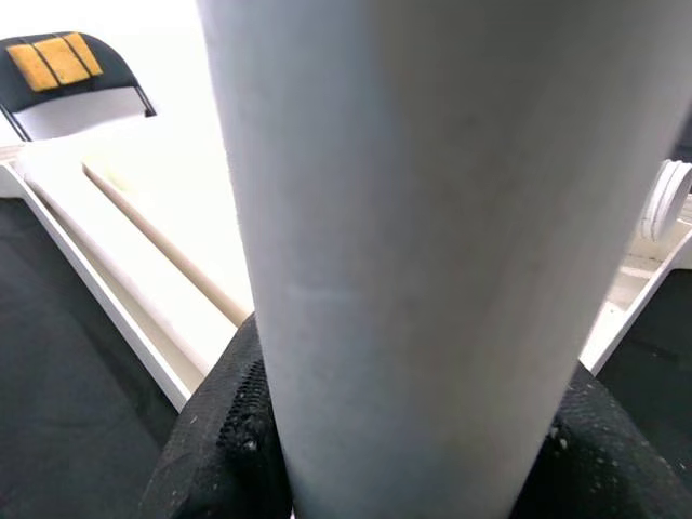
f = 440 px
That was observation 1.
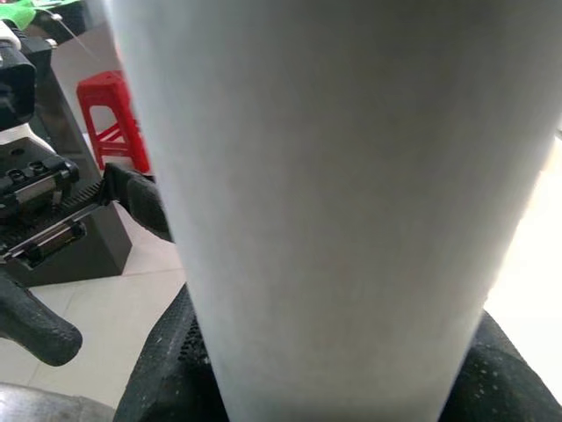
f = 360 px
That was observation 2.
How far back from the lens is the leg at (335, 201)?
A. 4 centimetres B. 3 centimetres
A

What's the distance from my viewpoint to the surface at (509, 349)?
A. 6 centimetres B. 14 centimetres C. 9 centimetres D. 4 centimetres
A

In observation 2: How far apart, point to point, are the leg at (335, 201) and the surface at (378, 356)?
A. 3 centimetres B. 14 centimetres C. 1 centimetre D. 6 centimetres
A

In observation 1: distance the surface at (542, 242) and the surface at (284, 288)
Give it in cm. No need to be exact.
3 centimetres.

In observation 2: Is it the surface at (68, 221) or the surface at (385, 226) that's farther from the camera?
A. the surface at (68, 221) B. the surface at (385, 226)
A

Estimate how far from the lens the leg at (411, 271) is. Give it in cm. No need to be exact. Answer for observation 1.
5 centimetres.

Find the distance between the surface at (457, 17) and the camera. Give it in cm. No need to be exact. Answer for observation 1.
4 centimetres.

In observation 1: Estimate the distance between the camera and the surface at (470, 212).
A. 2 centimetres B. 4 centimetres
B

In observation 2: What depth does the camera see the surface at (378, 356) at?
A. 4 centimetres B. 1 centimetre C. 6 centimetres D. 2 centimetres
C

